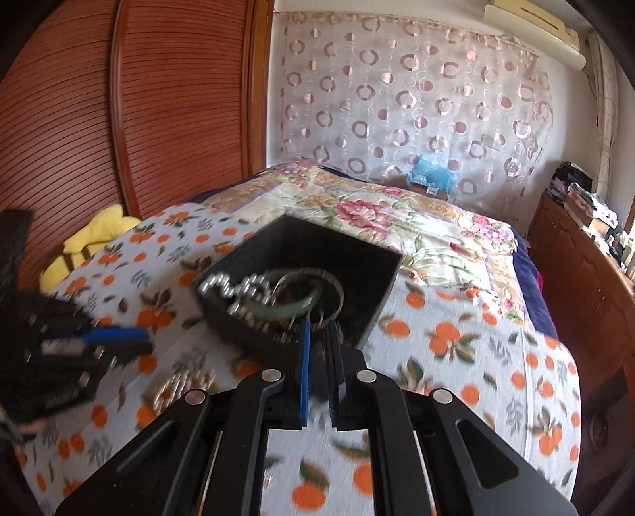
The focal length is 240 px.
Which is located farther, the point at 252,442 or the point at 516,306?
the point at 516,306

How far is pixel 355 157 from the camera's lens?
1.90 m

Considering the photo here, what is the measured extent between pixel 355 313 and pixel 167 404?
0.586 ft

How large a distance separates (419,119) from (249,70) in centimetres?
128.4

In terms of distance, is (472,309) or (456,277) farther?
(456,277)

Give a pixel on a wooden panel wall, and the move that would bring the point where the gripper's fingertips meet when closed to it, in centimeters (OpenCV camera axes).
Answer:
(138, 119), offset (-63.2, -56.5, 44.6)

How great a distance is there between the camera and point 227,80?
852 mm

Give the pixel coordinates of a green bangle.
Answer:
[295, 303]

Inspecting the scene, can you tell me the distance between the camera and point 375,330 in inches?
8.31

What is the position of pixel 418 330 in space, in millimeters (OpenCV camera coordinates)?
(96, 59, 212)

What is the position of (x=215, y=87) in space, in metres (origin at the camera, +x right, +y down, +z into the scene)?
(-0.457, -0.822, 0.822)

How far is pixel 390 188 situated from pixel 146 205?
1.18 metres

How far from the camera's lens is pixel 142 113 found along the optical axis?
57.7 centimetres

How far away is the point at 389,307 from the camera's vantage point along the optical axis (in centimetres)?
23.4

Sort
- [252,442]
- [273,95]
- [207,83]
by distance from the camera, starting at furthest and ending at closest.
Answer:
[273,95] > [207,83] > [252,442]

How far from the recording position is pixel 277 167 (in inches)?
52.68

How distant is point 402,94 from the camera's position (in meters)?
1.43

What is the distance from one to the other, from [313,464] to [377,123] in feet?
6.73

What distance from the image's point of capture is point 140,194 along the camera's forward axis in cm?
72.2
